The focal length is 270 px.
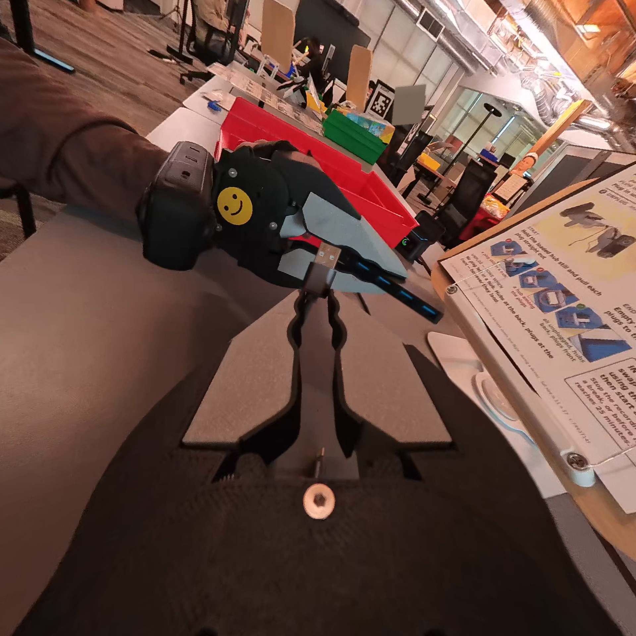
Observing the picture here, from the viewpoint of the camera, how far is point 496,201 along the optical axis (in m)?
2.73

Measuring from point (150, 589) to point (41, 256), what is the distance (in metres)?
0.27

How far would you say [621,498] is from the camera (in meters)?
0.19

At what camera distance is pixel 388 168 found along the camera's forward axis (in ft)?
6.56

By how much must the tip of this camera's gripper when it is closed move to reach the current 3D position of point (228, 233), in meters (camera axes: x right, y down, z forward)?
(-0.067, -0.050, 0.049)

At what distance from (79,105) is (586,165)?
3.300 feet

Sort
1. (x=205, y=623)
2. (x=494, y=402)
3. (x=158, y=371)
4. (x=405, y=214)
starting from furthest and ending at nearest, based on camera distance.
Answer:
(x=405, y=214) > (x=494, y=402) > (x=158, y=371) > (x=205, y=623)

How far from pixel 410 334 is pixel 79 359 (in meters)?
0.36

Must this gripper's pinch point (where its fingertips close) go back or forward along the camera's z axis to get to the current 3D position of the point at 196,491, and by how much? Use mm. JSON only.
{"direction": "back", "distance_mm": 98}

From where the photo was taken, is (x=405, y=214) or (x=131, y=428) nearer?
(x=131, y=428)

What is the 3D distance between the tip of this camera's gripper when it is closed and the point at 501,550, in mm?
125

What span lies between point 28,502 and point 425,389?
185mm

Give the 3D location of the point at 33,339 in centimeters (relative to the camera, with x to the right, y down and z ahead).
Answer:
(-17.9, 1.4, 16.8)

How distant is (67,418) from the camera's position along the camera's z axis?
0.496ft

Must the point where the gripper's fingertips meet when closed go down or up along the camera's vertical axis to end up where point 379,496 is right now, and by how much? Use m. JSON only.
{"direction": "down", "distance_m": 0.048}

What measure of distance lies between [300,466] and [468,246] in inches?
13.40

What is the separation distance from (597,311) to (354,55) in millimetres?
1722

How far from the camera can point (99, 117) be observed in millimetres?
234

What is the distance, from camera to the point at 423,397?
76mm

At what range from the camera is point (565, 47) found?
374.4 centimetres

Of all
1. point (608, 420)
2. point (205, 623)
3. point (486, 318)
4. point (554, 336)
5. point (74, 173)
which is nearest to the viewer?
point (205, 623)

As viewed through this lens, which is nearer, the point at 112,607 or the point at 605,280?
the point at 112,607

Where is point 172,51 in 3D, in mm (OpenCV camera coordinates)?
(-1951, -3560, 3569)

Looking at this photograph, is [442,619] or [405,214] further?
[405,214]

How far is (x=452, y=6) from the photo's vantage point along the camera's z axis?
4.60 meters

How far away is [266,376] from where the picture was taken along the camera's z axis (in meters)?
0.08

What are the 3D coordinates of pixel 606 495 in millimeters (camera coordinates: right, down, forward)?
(214, 132, 199)
